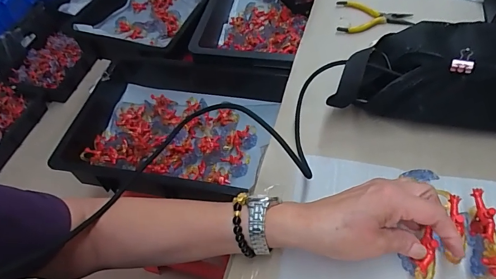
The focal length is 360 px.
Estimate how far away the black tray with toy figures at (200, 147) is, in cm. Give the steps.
Edge pixels: (75, 118), (272, 138)
True size ~ 41.9 cm
Size in the image = sqrt((272 - 75)**2 + (138 - 118)**2) = 198 px
Depth = focal length * true size / size in the image = 360 * 41.9 / 198 = 76.2 cm
